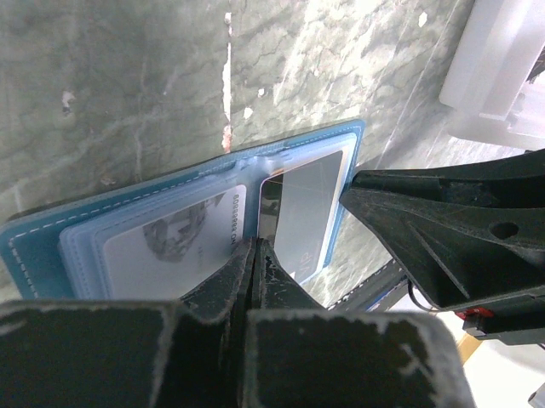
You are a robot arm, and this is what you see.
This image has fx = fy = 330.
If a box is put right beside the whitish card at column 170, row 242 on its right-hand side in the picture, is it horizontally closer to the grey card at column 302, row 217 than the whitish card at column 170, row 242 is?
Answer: yes
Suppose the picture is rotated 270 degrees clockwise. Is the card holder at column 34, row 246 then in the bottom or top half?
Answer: bottom
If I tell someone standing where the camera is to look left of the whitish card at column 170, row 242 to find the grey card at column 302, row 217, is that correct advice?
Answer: no
